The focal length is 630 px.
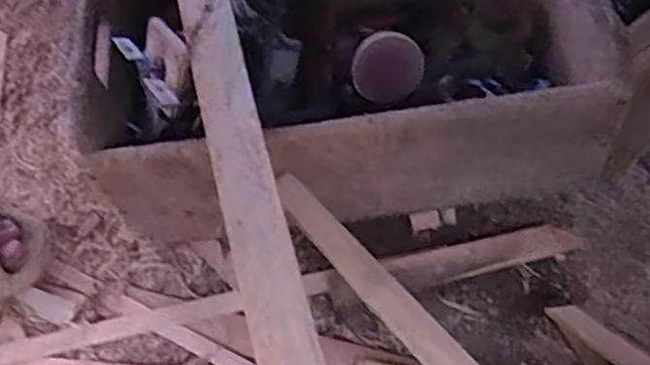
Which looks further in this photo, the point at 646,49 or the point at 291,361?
the point at 646,49

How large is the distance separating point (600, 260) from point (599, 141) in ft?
0.638

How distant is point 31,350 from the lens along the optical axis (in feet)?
2.587

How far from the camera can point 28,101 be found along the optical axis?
982 millimetres

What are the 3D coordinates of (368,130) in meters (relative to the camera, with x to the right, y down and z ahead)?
(0.045, -0.054, 0.658)

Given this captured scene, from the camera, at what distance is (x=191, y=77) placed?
0.660 m

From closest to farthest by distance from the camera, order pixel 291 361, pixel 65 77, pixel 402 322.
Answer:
pixel 291 361 < pixel 402 322 < pixel 65 77

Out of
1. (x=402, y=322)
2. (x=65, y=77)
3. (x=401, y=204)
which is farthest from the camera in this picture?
(x=65, y=77)

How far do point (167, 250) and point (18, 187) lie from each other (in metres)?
0.256

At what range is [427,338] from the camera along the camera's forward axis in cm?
59.7

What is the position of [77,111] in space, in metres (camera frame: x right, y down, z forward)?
(-0.272, -0.078, 0.696)

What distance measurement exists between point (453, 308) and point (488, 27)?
14.02 inches

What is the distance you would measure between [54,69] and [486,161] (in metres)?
0.690

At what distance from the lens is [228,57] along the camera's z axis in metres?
0.661

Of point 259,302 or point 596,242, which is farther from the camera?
point 596,242

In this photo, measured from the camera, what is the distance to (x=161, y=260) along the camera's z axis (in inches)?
33.51

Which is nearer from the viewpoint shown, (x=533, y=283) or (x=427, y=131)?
(x=427, y=131)

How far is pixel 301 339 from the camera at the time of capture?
0.541 m

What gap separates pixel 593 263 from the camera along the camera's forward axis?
0.804 meters

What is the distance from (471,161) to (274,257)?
27.6cm

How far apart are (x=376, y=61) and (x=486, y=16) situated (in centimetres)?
16.8

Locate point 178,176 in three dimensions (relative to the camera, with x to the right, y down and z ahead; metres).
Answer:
(-0.164, -0.007, 0.706)

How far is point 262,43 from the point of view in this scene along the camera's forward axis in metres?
0.745
